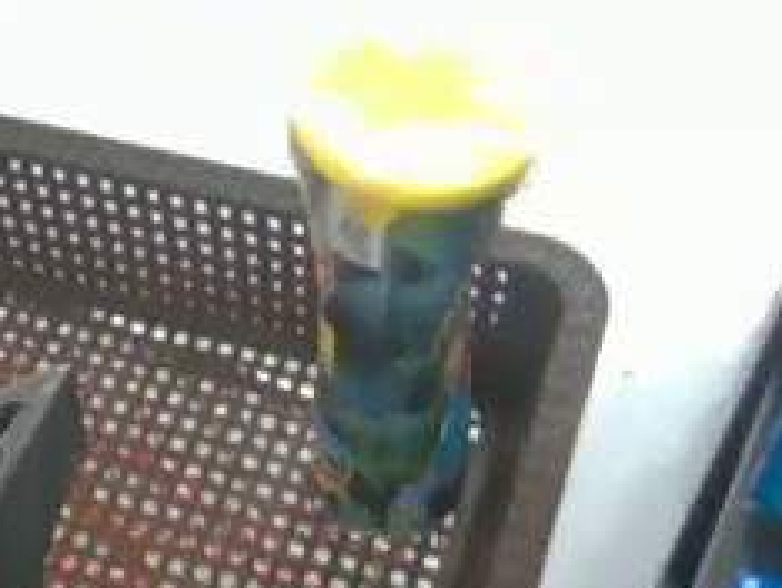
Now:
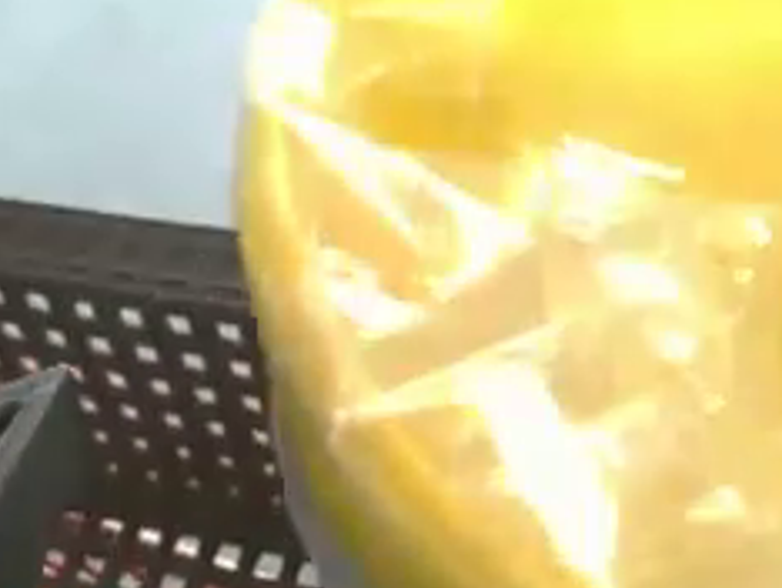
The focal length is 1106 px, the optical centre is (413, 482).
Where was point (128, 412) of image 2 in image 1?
[133, 237]
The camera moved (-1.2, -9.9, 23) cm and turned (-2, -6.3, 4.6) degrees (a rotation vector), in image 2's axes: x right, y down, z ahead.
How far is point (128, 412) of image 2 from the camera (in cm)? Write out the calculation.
Same point in image 1: (133, 237)
Lens distortion: small
Corrected for the turn = (133, 237) rotated by (2, 6.3, -4.6) degrees = (238, 220)
Disparity in y = 220 − 412 = -192 px
Pixels from centre = 220 − 482 = -262 px
Depth = (focal length × move down − pixels from centre × move ahead) ÷ disparity = (1106 × (-9.9) − (-262) × 23) ÷ (-192) = (-10949.4 − (-6026)) ÷ (-192) = -4923.4 ÷ (-192) = 25.6 cm
